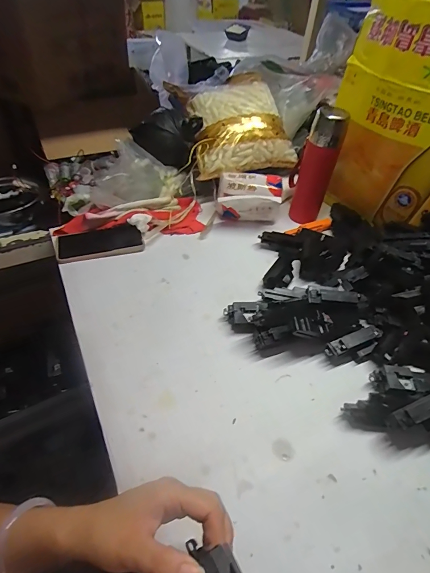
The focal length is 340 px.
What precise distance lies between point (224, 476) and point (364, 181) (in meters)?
0.63

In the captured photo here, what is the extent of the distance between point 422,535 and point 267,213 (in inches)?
23.11

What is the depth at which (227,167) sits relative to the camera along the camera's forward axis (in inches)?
29.50

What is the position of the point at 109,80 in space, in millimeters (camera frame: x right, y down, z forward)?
(-265, -518, 850)

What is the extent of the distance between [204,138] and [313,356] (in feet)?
1.65

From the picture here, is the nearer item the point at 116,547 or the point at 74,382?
the point at 116,547

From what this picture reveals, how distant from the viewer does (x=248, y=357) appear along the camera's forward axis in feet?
1.75

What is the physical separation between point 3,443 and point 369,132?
3.666ft

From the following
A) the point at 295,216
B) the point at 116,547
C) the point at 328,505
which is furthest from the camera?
the point at 295,216

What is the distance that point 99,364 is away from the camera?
503 mm

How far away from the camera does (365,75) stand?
648 mm

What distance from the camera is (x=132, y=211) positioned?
2.266ft

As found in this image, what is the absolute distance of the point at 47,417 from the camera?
0.88m

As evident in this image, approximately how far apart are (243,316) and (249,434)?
0.18 m

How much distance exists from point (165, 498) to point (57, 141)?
716 mm

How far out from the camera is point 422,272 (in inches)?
23.95

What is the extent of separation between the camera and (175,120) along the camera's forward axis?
2.415 ft

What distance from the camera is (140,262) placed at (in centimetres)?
65.0

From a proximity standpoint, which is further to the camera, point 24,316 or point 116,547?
point 24,316

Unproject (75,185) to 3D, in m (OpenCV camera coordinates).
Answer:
(-0.289, -0.209, 0.701)

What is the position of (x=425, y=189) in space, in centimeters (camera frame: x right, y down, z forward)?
(39.8, -18.4, 63.9)

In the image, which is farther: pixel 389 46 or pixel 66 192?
pixel 66 192

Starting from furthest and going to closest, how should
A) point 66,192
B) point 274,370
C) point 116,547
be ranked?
1. point 66,192
2. point 274,370
3. point 116,547
